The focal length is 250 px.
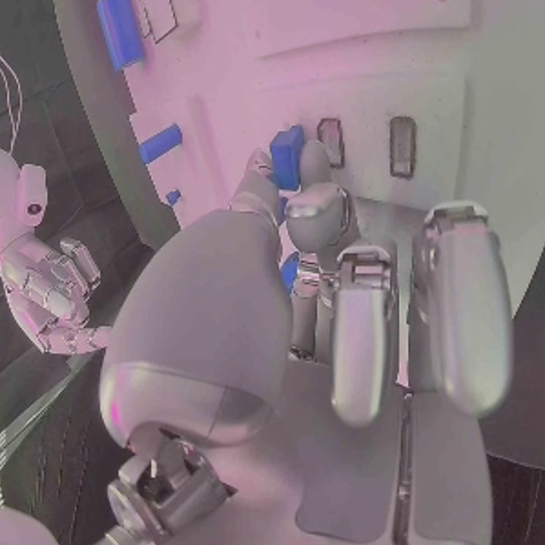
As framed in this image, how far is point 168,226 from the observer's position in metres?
0.411

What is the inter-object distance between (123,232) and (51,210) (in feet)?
1.273

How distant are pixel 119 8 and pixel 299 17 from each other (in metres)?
0.185

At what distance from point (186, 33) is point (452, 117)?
174 millimetres

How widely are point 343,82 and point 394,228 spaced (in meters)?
0.070

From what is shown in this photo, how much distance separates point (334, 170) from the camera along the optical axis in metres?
0.123

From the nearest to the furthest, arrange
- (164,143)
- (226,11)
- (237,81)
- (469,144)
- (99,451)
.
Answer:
(469,144) → (226,11) → (237,81) → (164,143) → (99,451)

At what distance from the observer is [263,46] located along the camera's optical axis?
10.5 cm

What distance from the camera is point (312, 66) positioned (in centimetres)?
10.2

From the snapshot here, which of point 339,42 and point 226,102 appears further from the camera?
point 226,102

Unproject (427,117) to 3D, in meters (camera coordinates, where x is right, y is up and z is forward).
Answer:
(0.063, 0.047, 0.079)

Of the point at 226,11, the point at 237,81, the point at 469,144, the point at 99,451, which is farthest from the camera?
the point at 99,451

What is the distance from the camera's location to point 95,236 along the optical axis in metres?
0.956

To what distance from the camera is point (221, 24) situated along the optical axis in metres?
0.116

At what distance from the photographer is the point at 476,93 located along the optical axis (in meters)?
0.065

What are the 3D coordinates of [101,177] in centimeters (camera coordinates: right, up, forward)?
(-76.7, 30.9, 90.3)

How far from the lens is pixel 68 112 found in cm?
67.5

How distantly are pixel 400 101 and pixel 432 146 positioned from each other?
0.068 feet

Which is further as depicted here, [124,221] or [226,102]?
[124,221]

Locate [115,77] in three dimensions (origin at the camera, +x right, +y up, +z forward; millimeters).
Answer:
(-220, 206, 252)

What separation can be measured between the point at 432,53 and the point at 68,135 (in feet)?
3.733

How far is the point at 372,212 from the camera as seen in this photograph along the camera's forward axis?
131 millimetres

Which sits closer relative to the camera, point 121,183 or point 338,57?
point 338,57
